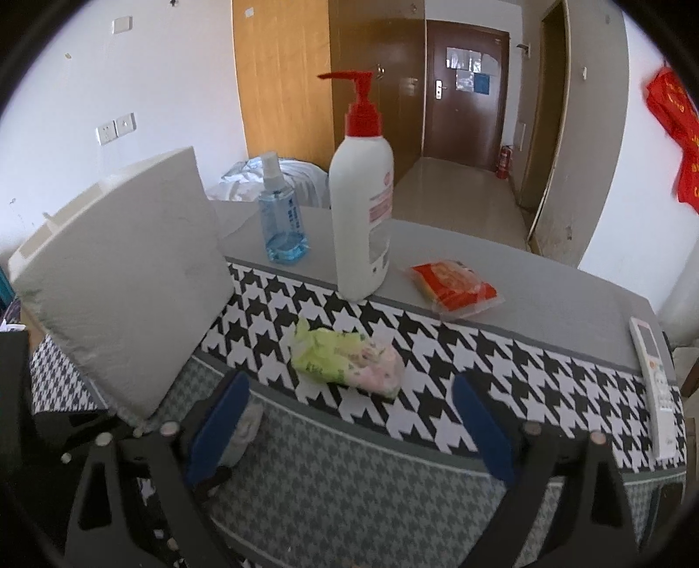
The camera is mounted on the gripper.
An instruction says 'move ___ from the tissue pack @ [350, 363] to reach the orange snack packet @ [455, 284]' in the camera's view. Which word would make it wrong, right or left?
left
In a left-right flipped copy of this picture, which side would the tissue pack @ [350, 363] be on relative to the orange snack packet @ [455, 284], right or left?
right
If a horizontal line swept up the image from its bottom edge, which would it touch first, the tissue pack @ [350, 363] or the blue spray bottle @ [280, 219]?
the tissue pack
